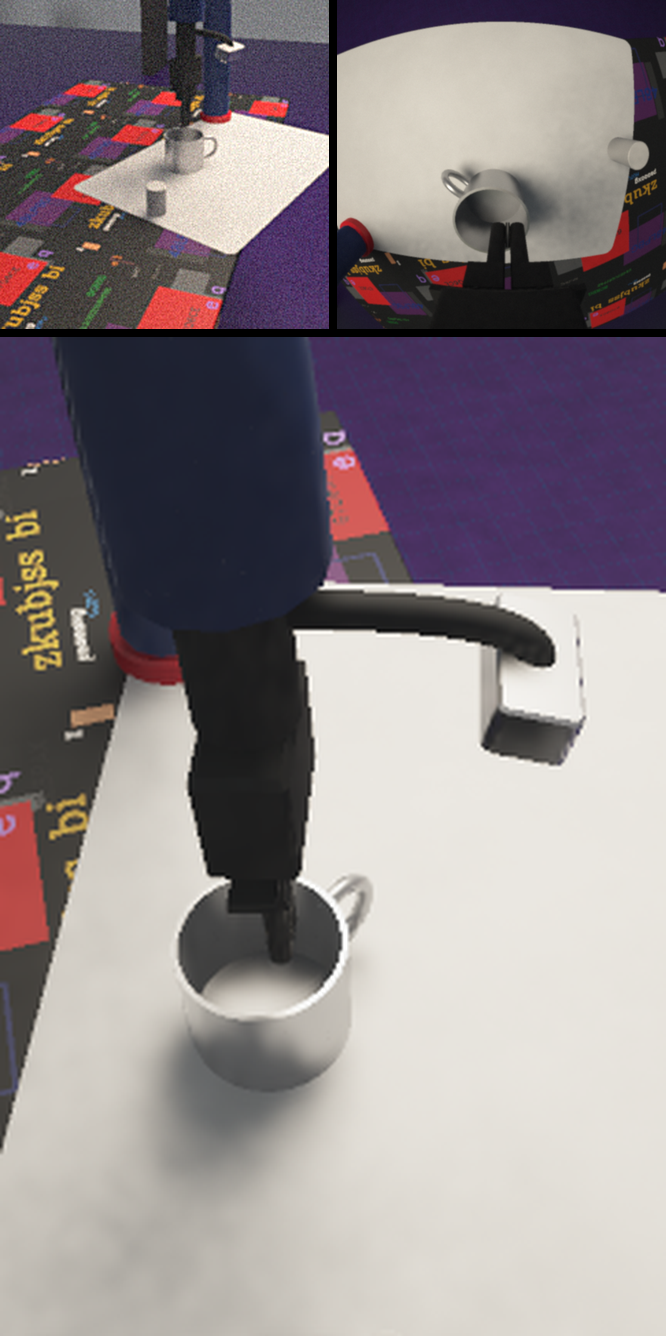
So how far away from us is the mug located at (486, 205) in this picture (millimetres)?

293

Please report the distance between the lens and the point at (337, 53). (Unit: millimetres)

815

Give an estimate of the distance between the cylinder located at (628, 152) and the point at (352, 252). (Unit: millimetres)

485

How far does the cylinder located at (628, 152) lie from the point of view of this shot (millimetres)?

217

